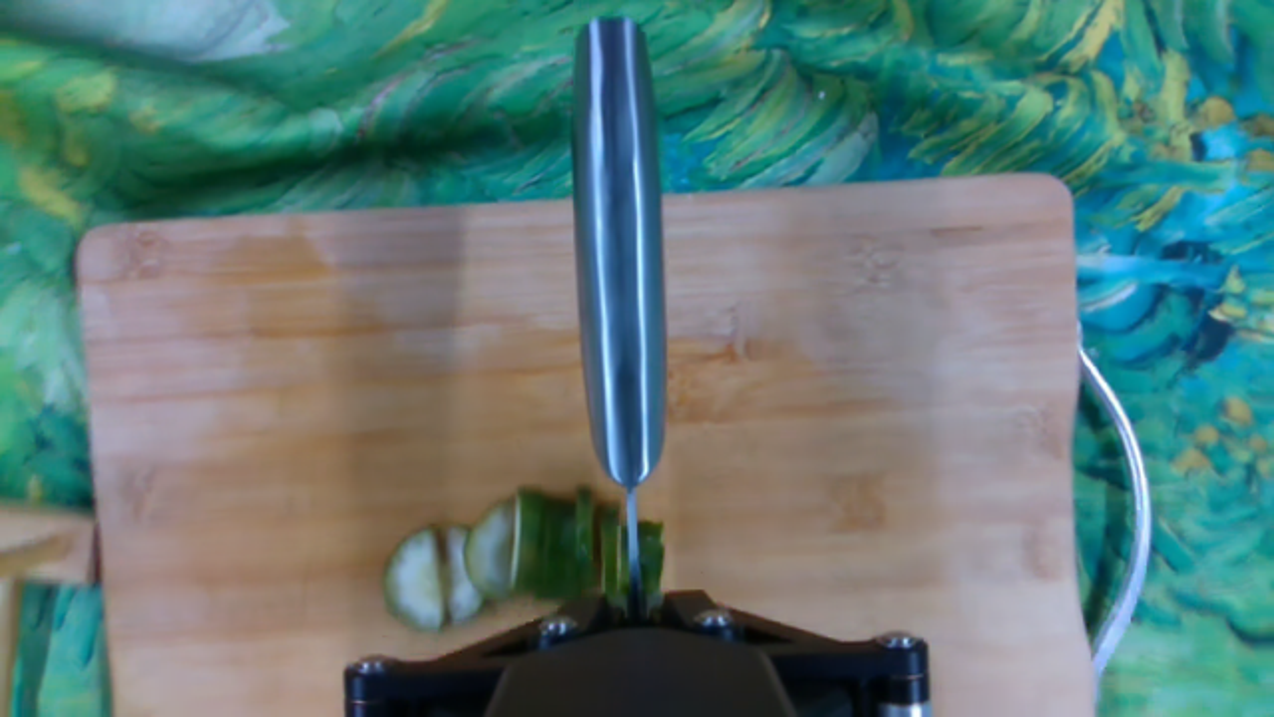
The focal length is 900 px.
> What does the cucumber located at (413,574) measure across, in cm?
Close to 2.0 centimeters.
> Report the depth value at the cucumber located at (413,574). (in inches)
Roughly 11.8 inches.
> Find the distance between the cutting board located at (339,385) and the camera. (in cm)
The camera is 30.3 centimeters from the cutting board located at (339,385).
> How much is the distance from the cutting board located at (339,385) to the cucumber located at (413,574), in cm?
Roughly 6.8 centimeters.
